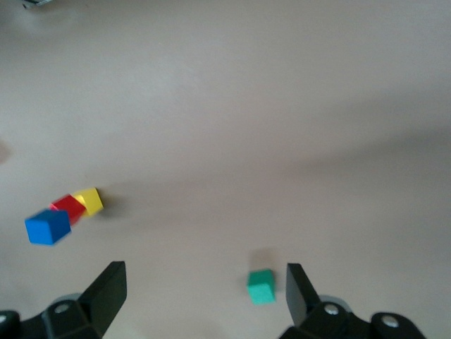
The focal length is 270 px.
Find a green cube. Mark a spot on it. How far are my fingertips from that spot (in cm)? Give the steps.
Where the fingertips would meet: pixel (209, 270), depth ≈ 16.4 cm
Green cube: pixel (262, 286), depth ≈ 55.6 cm
Ahead = object depth - fingertip depth = 55.6 - 16.4 = 39.2 cm
Right of the fingertips ≈ 8.3 cm
Down from the fingertips ≈ 17.7 cm
Total distance = sqrt(ahead^2 + right^2 + down^2) = sqrt(39.2^2 + 8.3^2 + 17.7^2) = 43.8 cm
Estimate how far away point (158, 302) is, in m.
0.69
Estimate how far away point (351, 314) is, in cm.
10.3
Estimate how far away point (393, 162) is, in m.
0.49
